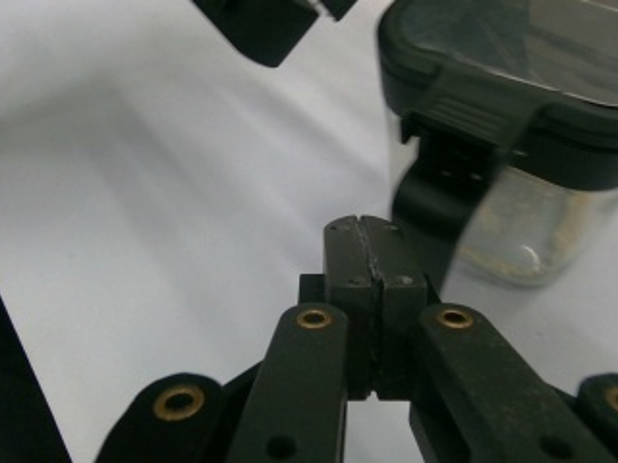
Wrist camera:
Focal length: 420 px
greater camera distance (point (134, 166), point (294, 259)) - point (134, 166)
point (284, 408) or point (55, 234) nearer camera - point (284, 408)
point (143, 54) distance from lens - 27.1 centimetres
farther from viewpoint point (248, 195) vs point (273, 298) - point (248, 195)
